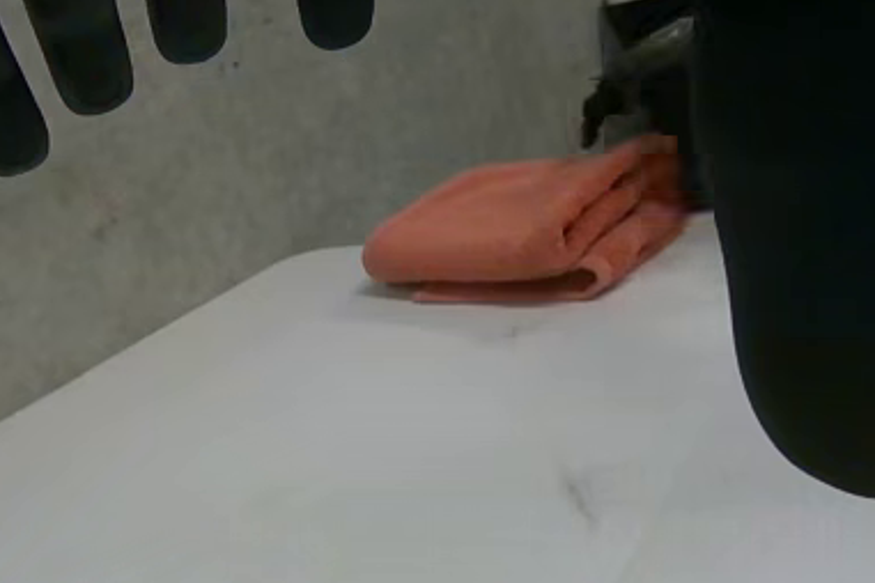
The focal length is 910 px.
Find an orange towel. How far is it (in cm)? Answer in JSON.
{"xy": [517, 232], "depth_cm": 61.3}
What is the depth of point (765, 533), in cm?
34.4
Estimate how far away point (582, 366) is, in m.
0.52
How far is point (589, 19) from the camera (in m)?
1.62
